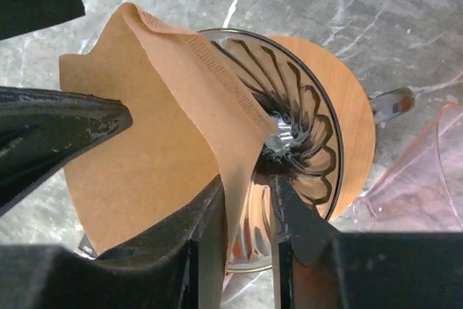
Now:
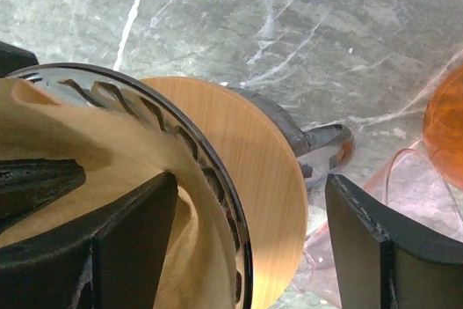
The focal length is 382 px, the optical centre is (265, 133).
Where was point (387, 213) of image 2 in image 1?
on the gripper
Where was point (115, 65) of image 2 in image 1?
hidden
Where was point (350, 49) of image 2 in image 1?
[408, 30]
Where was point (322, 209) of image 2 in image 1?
[384, 166]
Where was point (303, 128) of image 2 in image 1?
[368, 97]
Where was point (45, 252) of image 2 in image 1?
on the gripper
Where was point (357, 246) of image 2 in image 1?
on the gripper
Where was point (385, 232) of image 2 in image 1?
on the gripper
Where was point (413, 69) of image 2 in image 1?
out of view
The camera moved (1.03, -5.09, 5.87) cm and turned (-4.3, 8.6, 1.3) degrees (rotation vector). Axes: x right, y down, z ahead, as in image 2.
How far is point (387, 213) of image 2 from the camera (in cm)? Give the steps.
In image 1: it moves with the camera, so can't triangulate
Depth by eye ~ 9.9 cm
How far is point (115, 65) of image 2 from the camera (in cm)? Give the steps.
In image 1: hidden, so can't triangulate
Depth by eye ~ 27.6 cm
